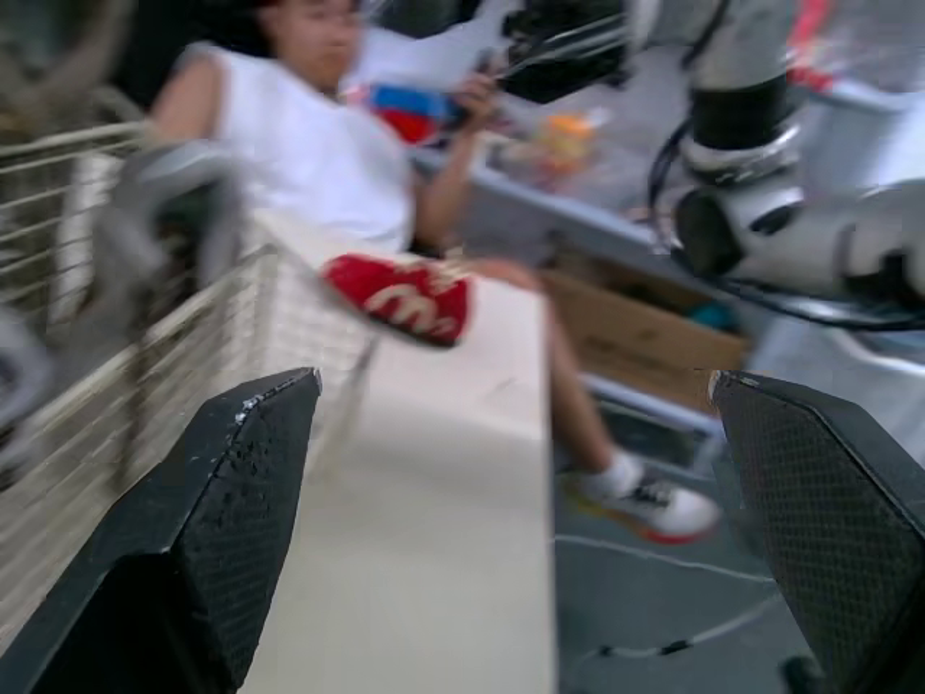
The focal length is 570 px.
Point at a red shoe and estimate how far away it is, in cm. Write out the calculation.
Pixel: (419, 297)
Edges: (335, 257), (467, 316)
Apparent size = √((467 - 335)² + (316 - 257)²) = 145 px
Actual size ≈ 15.7 cm
Depth = focal length × actual size / apparent size = 570 × 15.7 / 145 = 61.7 cm
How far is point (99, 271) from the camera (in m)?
0.24
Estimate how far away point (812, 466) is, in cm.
7.4
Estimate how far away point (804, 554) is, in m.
0.08
